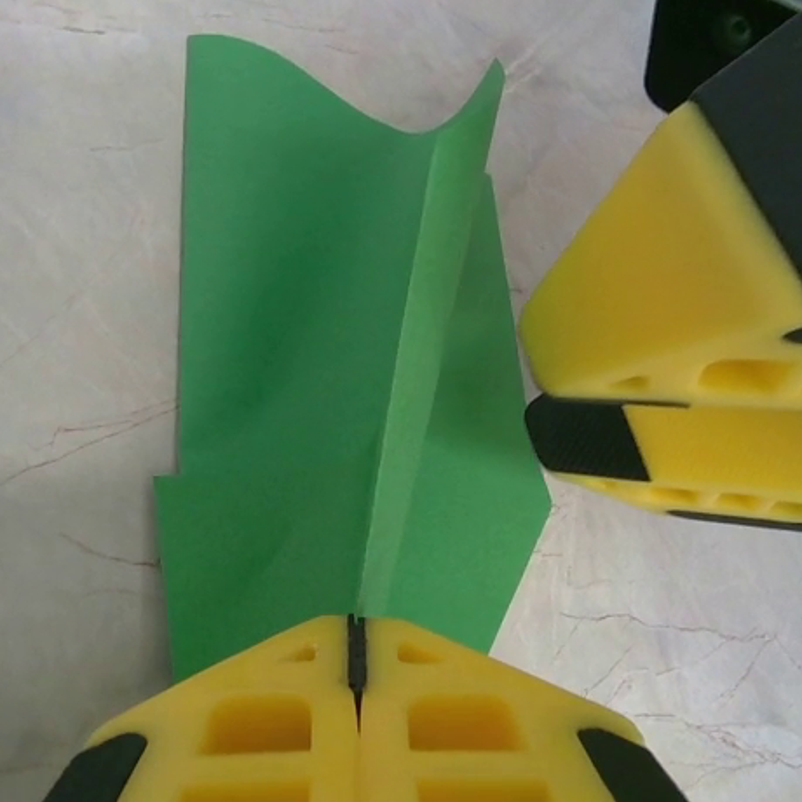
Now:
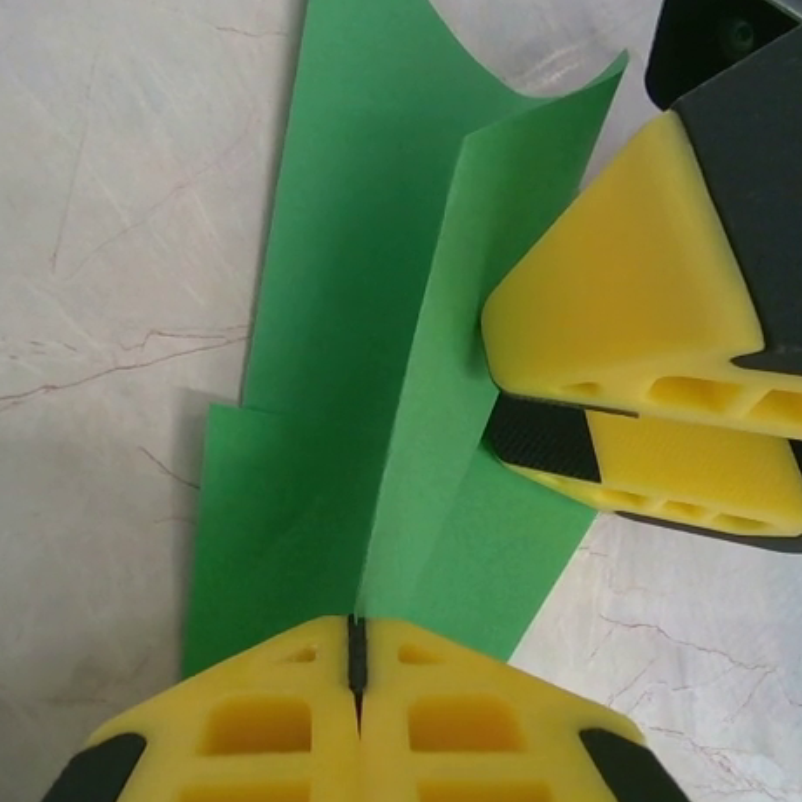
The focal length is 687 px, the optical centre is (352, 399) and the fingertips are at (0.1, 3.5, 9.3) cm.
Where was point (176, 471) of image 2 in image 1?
[98, 548]
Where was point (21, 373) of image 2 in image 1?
out of view
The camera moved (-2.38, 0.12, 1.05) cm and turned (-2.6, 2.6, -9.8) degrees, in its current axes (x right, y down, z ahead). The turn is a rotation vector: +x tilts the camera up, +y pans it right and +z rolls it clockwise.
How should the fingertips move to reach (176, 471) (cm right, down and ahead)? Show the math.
Same point in image 1: (98, 548)
Lens distortion: small
With the camera's turn undone = (98, 548) rotated by (2.6, -2.6, 9.8) degrees = (45, 470)
Disparity in x = 45 − 176 = -131 px
Pixels from centre = 45 − 352 = -307 px
Depth = (focal length × move right − pixels from centre × move ahead) ÷ disparity = (687 × (-2.38) − (-307) × 1.05) ÷ (-131) = (-1635.06 − (-322.35)) ÷ (-131) = -1312.71 ÷ (-131) = 10.0 cm
Right of the camera = (x − centre x) × depth ÷ focal length = (176 − 352) × 10.0 ÷ 687 = -2.6 cm
Down from the camera = (y − centre y) × depth ÷ focal length = (471 − 399) × 10.0 ÷ 687 = 1.0 cm
Offset = (right, down, depth) − fingertips = (-2.6, 1.0, 10.0) − (0.1, 3.5, 9.3) = (-2.7, -2.5, 0.7) cm
Between the fingers? no
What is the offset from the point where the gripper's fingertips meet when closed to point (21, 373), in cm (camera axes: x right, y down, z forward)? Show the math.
Same point in image 1: out of view, so can't triangulate
Depth by eye ≈ 8.6 cm
Right of the camera = (x − centre x) × depth ÷ focal length = (21 − 352) × 8.6 ÷ 687 = -4.1 cm
Down from the camera = (y − centre y) × depth ÷ focal length = (373 − 399) × 8.6 ÷ 687 = -0.3 cm
Offset = (right, down, depth) − fingertips = (-4.1, -0.3, 8.6) − (0.1, 3.5, 9.3) = (-4.2, -3.8, -0.7) cm
Between the fingers? no
